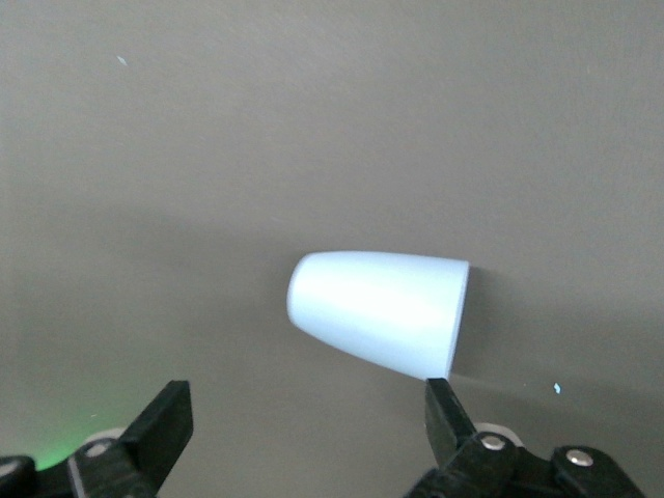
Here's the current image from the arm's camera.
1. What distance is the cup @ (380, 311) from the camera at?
229 millimeters, roughly.
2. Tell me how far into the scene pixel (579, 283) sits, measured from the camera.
260 millimeters, roughly.
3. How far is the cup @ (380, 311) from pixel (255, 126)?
I get 173 millimeters.
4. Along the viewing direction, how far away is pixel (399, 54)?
Somewhere near 265 millimeters.
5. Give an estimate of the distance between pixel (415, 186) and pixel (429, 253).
48 millimeters or so.
